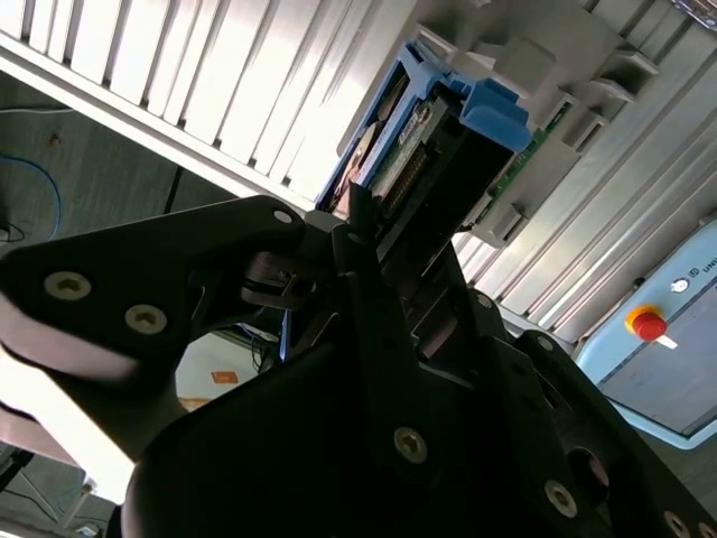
**what is distance of the table @ (236,90) to the camera
(Unit: centimeters)**
42.6 centimeters

**Which of the two, the point at (503,124) or the point at (92,111), is further from the camera?**
The point at (92,111)

**What is the distance between the point at (92,111) and the table @ (236,90), measured point to point, in centimeters?**
15.4 centimeters

**Does the camera see the point at (309,378) at a greater distance than the point at (175,121)?**
No

**The point at (670,231) is it farther from camera than the point at (280,416)?**
Yes

**Range to the point at (173,240), in centimeters?**
8.9 centimeters

